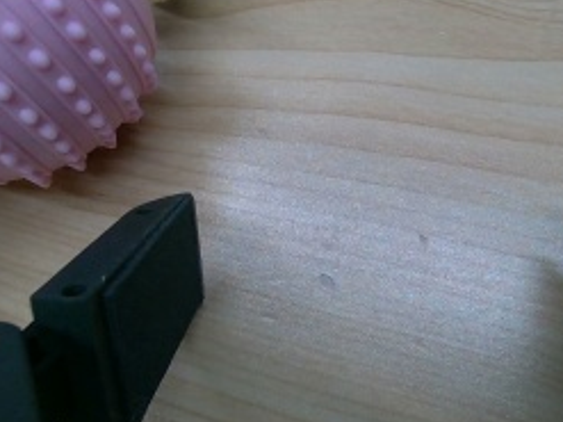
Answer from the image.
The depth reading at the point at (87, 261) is 0.07 m.
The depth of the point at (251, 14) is 0.14 m.
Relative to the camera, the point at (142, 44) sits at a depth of 0.10 m.
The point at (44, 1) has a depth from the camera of 0.08 m.
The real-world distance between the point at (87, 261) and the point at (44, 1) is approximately 0.04 m.
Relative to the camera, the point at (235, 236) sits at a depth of 0.11 m.
